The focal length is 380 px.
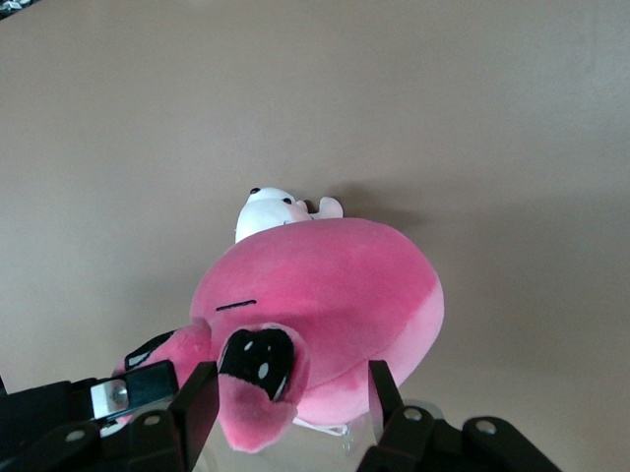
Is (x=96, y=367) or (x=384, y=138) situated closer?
(x=384, y=138)

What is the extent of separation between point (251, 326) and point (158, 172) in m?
0.627

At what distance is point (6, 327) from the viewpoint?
3.892 feet

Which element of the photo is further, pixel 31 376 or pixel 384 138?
pixel 31 376

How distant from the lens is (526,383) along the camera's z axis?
52.1 centimetres

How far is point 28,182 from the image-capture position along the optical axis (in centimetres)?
92.4

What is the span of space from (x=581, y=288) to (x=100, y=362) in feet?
3.523

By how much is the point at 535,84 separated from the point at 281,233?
37.3 centimetres

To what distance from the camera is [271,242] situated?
0.748 ft

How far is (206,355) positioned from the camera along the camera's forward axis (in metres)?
0.178

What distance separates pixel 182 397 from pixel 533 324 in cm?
50.0

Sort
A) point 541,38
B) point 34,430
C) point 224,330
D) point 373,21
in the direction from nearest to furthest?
point 34,430, point 224,330, point 541,38, point 373,21

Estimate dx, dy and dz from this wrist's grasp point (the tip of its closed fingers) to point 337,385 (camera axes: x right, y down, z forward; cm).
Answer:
(2.0, 1.2, 2.0)

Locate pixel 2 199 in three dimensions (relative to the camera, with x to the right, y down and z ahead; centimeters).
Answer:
(-83.3, -10.2, 99.8)

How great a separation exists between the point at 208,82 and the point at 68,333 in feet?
2.712

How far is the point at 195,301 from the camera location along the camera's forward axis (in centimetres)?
20.9

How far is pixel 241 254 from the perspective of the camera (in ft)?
0.737

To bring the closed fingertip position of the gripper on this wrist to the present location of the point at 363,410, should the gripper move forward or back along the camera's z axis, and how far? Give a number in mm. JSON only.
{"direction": "forward", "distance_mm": 28}

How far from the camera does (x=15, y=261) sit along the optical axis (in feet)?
3.446

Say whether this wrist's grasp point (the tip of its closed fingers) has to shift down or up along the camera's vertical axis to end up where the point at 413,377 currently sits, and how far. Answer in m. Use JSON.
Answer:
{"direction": "down", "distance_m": 0.160}

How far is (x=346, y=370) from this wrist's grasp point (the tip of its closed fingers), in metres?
0.034

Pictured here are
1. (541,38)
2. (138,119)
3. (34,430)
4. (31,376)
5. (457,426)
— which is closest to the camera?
(34,430)

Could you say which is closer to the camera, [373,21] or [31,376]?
[373,21]

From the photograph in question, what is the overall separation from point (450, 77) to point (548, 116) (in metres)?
0.122

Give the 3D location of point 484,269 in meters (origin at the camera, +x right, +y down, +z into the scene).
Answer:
(0.224, 0.043, 0.508)

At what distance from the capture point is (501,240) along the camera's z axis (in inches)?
19.23

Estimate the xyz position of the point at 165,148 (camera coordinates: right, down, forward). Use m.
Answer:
(-0.279, -0.164, 0.700)
